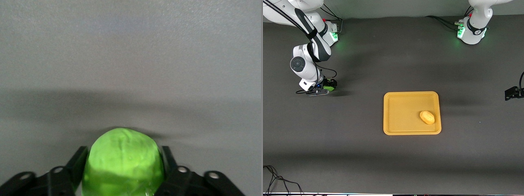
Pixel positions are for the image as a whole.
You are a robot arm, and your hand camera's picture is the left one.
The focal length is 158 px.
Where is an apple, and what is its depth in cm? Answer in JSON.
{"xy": [122, 161], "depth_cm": 11.8}
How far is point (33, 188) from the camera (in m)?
0.101
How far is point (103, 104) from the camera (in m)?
0.159
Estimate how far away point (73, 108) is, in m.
0.160
